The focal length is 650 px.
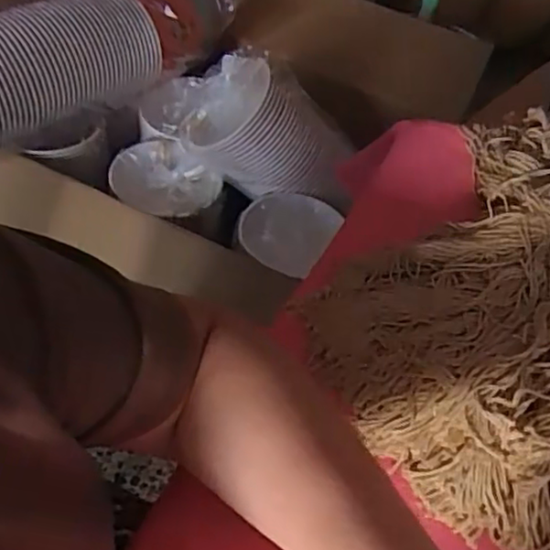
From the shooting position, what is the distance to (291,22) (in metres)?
1.22

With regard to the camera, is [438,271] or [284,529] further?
[438,271]

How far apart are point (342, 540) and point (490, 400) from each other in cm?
18.0

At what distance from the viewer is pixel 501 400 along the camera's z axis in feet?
1.32

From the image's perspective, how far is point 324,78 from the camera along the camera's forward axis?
1.20 m

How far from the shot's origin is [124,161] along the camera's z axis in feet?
3.36

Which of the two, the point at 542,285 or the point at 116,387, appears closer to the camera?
the point at 116,387

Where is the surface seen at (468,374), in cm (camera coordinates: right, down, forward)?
(12.6, 6.5, 41.6)

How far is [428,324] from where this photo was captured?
0.45 metres

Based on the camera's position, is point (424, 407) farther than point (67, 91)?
No

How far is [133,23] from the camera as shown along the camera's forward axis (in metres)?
0.99

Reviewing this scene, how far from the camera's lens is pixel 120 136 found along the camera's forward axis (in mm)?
1079

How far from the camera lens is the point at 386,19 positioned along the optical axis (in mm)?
1224

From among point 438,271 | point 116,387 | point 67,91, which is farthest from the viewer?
point 67,91

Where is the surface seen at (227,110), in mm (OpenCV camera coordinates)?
(-68, -240, 939)

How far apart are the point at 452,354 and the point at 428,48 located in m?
0.94

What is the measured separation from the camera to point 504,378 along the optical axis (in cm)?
41.0

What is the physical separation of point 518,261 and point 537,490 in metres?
0.16

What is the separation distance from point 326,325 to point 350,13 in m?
0.93

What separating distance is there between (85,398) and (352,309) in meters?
0.23

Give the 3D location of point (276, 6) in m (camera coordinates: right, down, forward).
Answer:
(0.004, -0.508, 1.207)

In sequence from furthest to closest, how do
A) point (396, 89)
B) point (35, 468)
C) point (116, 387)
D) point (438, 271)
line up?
point (396, 89) > point (438, 271) > point (116, 387) > point (35, 468)

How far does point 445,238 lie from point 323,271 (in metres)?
0.10
